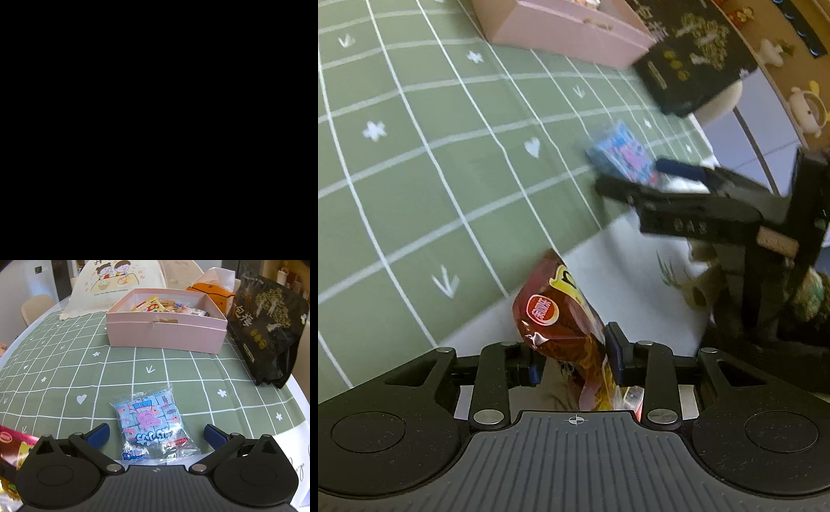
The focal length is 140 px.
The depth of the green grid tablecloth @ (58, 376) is 202 millimeters.
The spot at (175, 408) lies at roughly 153 millimeters from the camera.
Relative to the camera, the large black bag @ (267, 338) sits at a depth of 159 millimeters.
